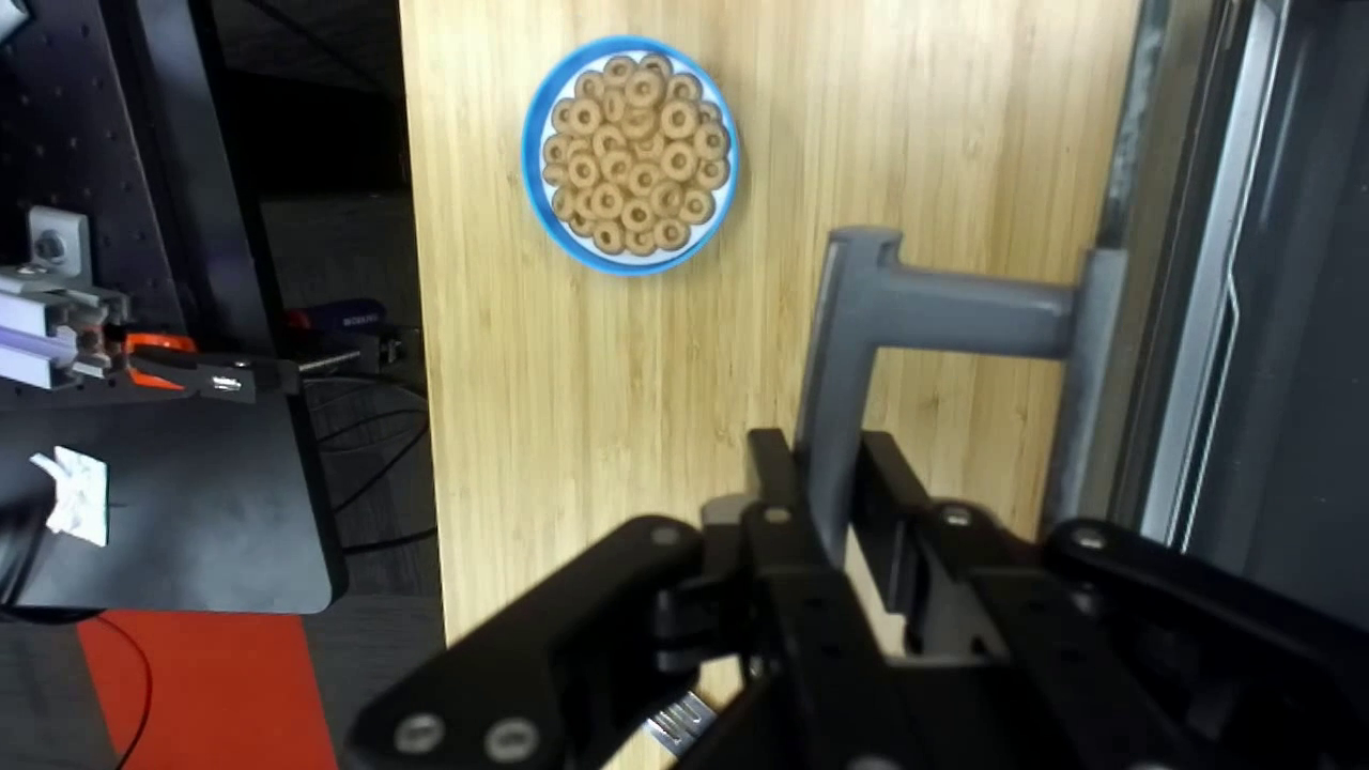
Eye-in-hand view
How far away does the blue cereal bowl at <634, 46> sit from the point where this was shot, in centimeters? approximately 33.2cm
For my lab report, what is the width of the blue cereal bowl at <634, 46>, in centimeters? approximately 9.9cm
